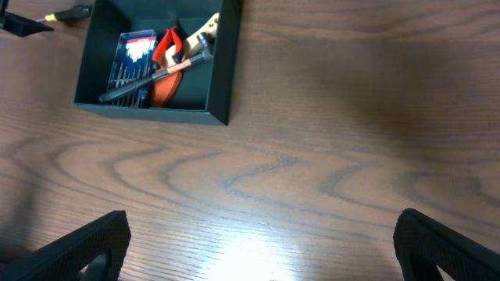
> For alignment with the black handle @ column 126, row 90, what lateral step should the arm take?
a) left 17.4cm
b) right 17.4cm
a) left 17.4cm
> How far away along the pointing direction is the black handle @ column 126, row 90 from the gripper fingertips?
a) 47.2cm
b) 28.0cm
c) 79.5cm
b) 28.0cm
